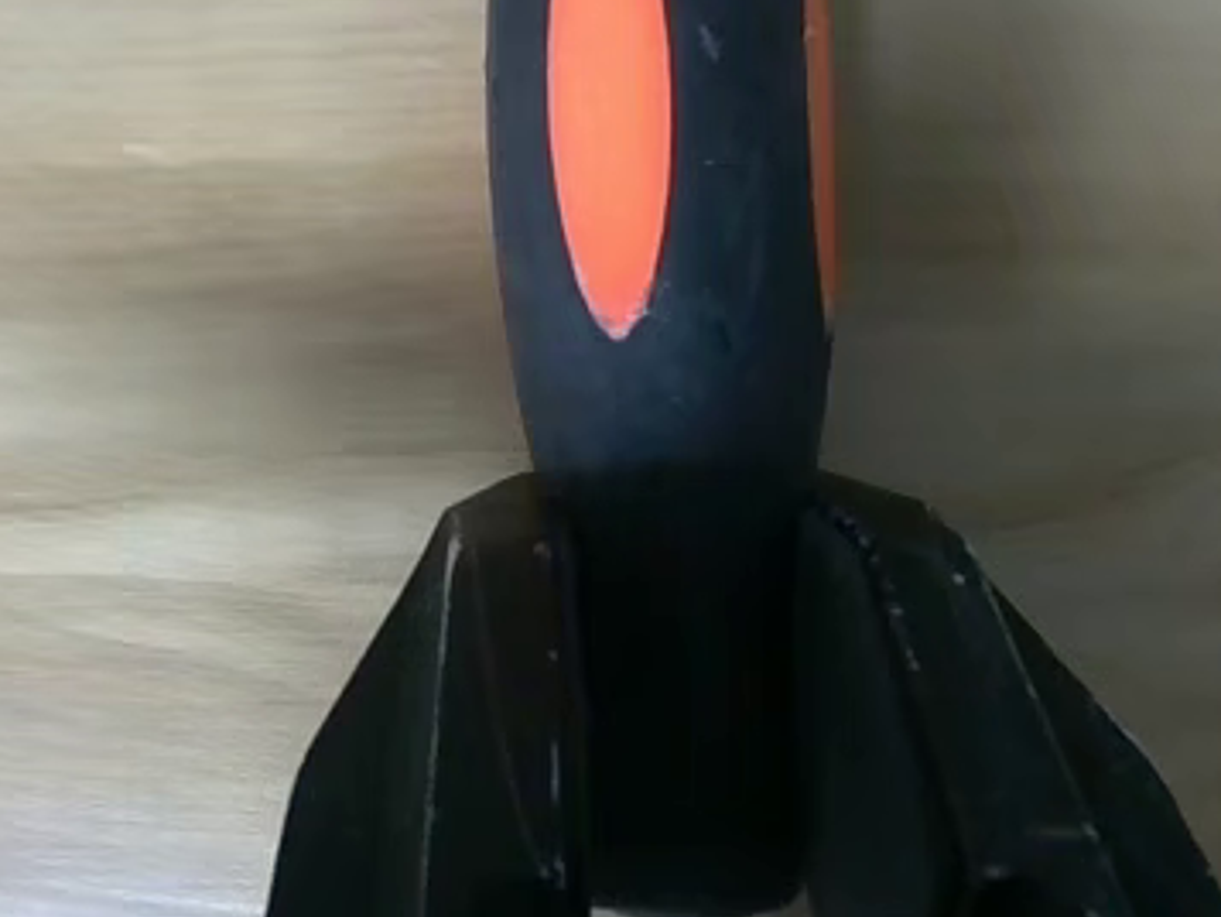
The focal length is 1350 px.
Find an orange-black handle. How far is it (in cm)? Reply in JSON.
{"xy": [654, 35], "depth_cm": 8.5}
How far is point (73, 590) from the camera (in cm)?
11.2
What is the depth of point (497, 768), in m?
0.067
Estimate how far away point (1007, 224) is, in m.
0.111
